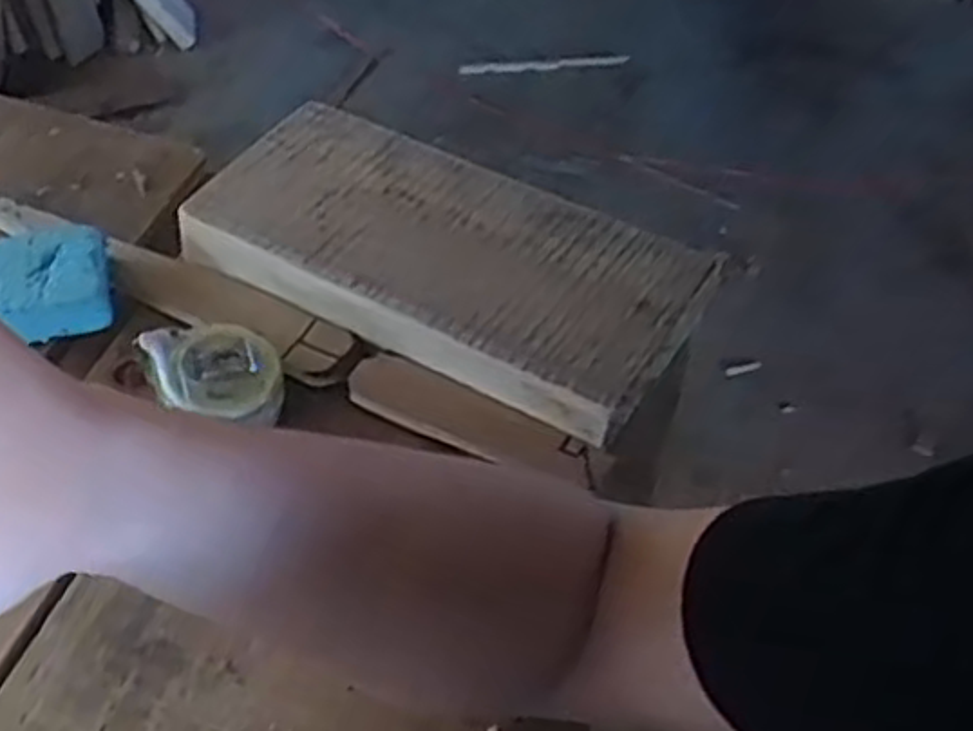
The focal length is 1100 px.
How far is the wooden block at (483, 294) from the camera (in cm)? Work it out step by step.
Endpoints: (226, 165), (671, 363)
True size ≈ 26.0 cm
Apparent size = √((671 - 226)² + (363 - 165)²) = 487 px
Depth = focal length × true size / apparent size = 1100 × 26.0 / 487 = 58.7 cm
